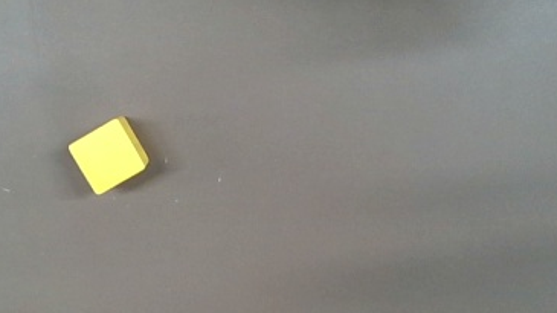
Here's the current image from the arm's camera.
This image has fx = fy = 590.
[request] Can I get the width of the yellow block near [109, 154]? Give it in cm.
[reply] 5.3 centimeters.
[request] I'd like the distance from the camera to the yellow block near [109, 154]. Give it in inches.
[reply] 19.5 inches.
